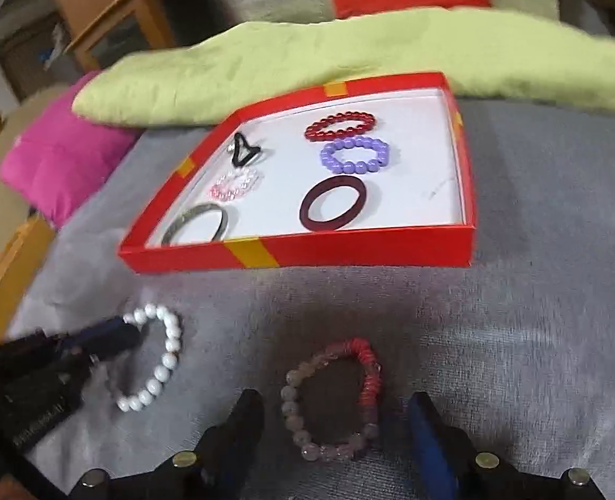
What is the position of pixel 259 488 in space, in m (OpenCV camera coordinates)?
(-0.023, 0.100, 0.112)

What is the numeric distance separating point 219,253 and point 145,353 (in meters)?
0.08

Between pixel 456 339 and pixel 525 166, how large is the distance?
0.546 feet

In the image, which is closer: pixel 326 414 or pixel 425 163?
pixel 326 414

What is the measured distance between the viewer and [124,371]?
0.18 meters

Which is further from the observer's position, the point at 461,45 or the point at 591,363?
the point at 461,45

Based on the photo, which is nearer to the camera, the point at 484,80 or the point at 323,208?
the point at 323,208

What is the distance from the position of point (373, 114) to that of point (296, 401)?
28.5cm

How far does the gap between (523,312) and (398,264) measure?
0.233 feet

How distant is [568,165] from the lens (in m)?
0.20

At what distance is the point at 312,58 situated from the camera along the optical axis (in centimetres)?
37.3

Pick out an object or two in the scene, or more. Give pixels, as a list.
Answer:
- pink bracelet (332, 404)

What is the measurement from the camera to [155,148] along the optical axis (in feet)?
1.68

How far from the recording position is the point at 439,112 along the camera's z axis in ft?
0.94

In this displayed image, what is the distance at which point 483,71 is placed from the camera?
0.946 ft

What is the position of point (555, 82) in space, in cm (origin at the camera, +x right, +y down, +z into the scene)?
(26.5, -20.8, 25.3)

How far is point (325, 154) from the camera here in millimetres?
264

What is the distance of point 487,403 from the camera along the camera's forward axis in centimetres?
10.7
